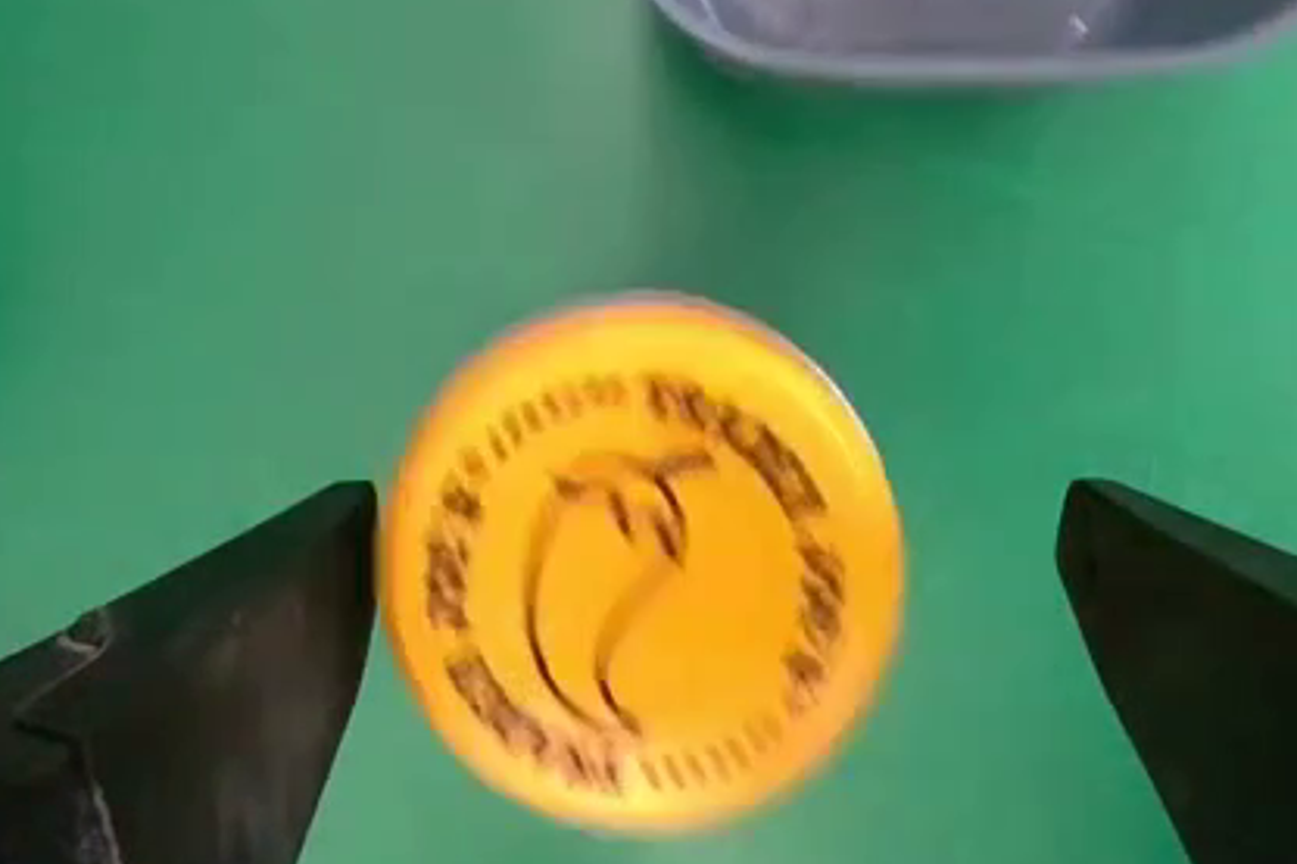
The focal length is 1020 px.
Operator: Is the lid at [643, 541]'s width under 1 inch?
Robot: No
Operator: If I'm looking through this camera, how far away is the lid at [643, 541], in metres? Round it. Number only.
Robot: 0.09
